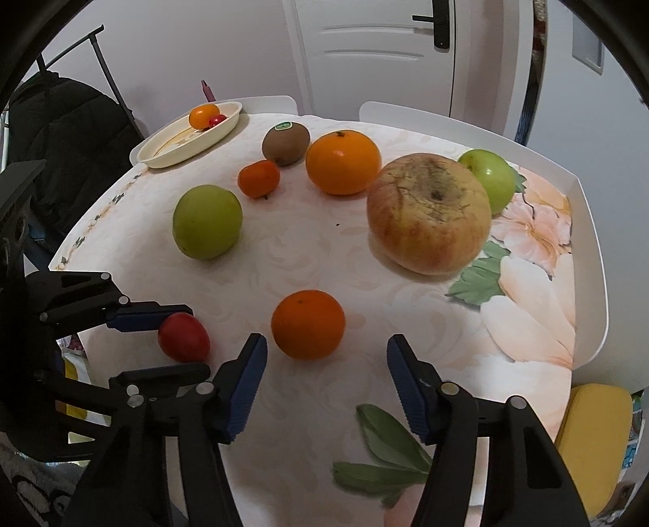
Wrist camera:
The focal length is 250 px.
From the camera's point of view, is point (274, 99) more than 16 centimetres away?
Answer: yes
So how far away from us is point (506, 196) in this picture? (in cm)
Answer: 14.0 centimetres
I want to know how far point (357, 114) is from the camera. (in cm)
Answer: 107.7 centimetres
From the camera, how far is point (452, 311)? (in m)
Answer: 0.129 metres
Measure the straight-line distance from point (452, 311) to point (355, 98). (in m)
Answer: 1.251 metres
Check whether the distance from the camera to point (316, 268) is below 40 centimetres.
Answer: yes
